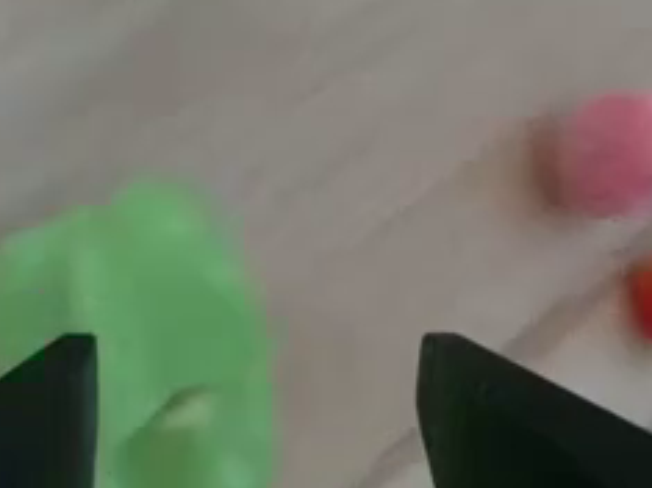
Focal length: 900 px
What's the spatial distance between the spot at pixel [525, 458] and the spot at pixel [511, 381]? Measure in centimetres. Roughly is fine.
1 cm
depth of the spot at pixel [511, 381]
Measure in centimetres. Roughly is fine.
9 cm
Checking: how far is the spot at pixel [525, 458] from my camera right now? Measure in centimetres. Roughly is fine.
8 cm
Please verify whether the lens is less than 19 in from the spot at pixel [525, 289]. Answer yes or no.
yes
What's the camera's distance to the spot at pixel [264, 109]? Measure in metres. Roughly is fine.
0.20 m
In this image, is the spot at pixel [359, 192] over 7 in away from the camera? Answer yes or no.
yes
